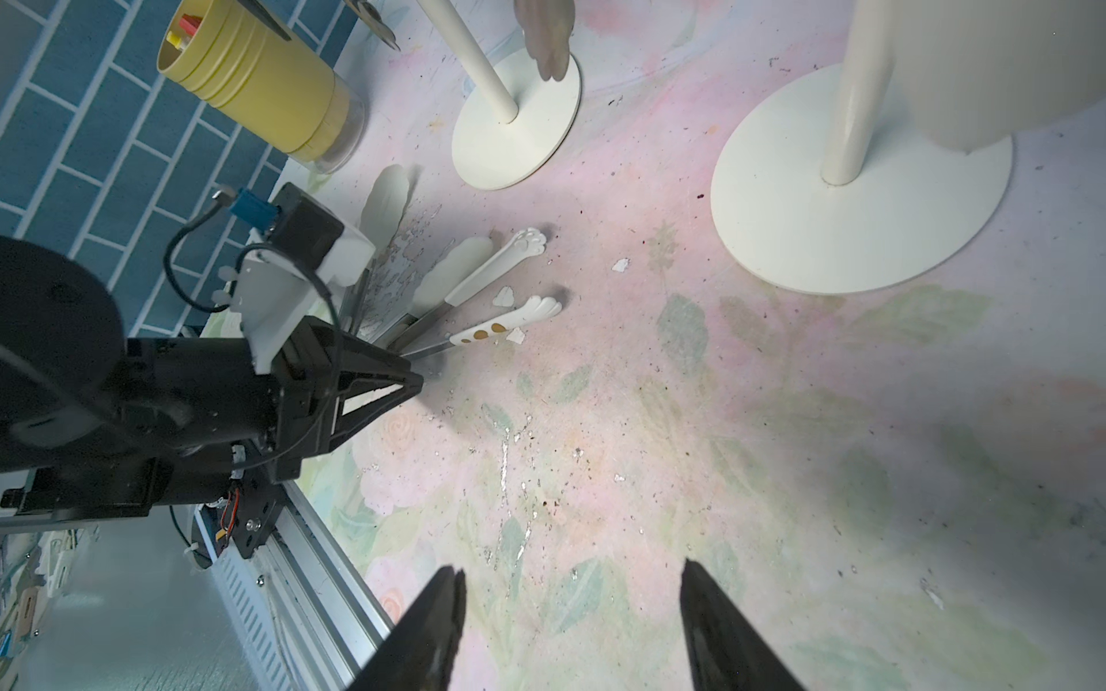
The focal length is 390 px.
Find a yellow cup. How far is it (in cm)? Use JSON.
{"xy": [262, 78], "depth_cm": 39.3}
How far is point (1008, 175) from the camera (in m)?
0.195
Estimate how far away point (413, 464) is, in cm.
32.8
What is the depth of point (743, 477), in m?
0.218
